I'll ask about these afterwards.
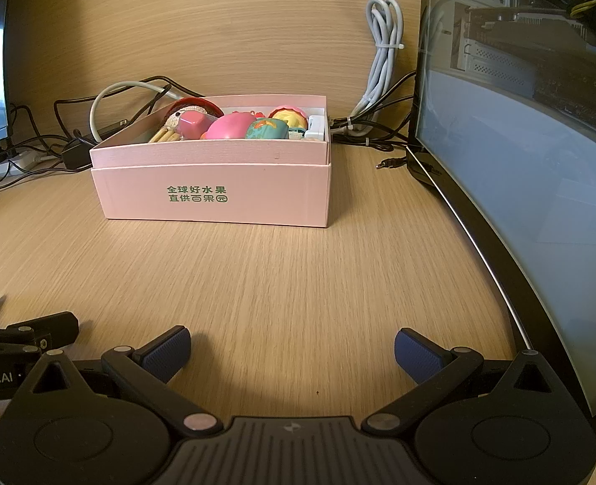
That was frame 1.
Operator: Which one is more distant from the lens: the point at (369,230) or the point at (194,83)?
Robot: The point at (194,83).
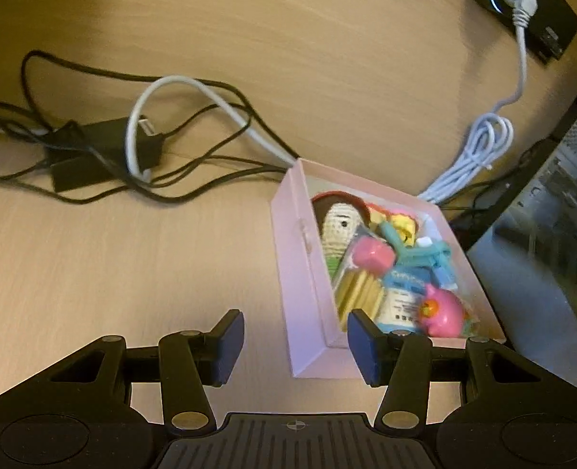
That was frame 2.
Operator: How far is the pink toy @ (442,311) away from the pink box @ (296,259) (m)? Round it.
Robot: 0.12 m.
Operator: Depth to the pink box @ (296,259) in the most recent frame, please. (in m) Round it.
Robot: 0.29 m.
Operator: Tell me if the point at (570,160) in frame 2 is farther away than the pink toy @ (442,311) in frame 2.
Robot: Yes.
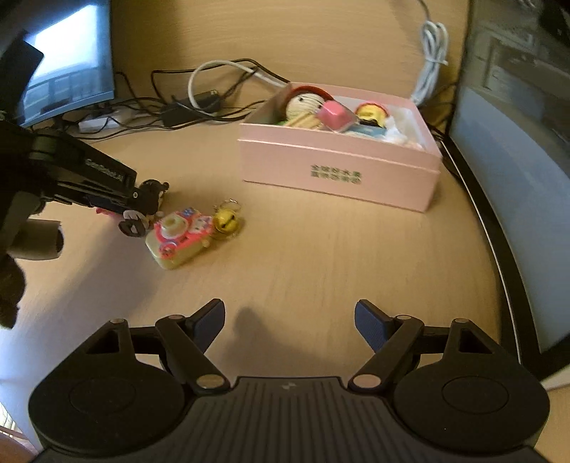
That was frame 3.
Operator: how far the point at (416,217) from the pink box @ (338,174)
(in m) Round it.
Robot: 0.09 m.
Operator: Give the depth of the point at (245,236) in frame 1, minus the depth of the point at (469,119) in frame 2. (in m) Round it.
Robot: -0.17 m.
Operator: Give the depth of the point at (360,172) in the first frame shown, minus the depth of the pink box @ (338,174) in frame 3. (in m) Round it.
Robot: 0.07 m.
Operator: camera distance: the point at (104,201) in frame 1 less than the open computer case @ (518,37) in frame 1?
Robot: No.
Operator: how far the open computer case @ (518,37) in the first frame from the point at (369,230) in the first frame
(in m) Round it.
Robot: 0.18 m.
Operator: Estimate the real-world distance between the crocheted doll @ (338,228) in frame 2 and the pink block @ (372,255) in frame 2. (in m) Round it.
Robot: 0.04 m.
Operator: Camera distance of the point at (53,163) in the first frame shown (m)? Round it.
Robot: 0.40 m.
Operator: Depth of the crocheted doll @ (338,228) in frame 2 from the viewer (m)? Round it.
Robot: 0.30 m.
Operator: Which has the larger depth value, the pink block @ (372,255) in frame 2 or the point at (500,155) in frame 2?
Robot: The point at (500,155) in frame 2.
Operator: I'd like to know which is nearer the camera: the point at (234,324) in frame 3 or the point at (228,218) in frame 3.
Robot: The point at (234,324) in frame 3.
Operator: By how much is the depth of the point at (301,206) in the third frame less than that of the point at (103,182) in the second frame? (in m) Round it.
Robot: 0.05 m.
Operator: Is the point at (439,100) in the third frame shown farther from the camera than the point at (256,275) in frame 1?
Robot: Yes.
